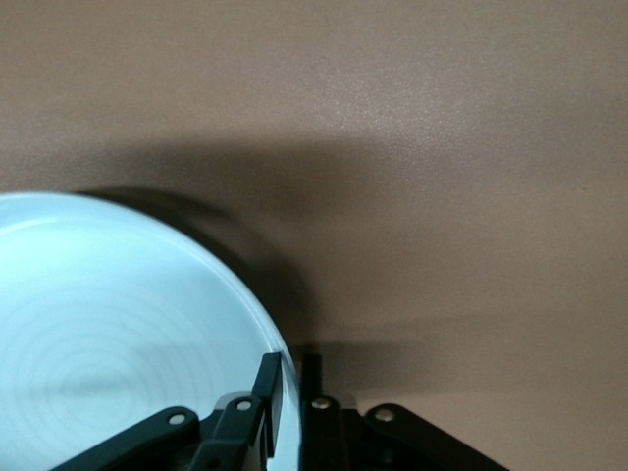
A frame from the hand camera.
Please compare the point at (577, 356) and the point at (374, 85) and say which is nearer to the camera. point at (374, 85)
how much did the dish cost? Can't tell its price from a photo.
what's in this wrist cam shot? A pale-blue plate sits partly in view on a plain brownish surface, with the black gripper's two fingers on either side of its rim.
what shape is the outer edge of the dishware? It's curved, looks round, though only part of it is in frame.
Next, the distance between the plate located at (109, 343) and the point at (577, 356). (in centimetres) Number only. 19.9
